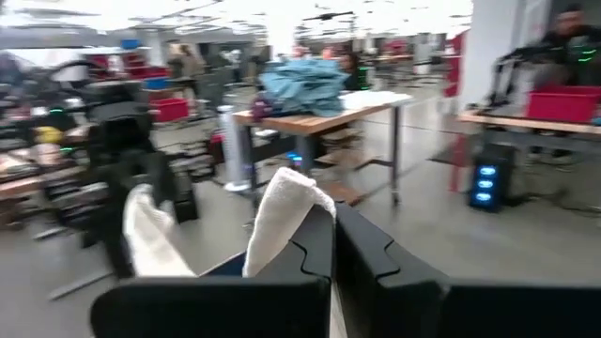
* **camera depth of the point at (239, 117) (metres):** 2.2
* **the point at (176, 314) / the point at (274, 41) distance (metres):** 5.6
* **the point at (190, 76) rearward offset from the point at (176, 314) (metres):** 5.2
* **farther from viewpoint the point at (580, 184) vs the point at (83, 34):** point at (83, 34)
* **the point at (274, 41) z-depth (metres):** 5.2
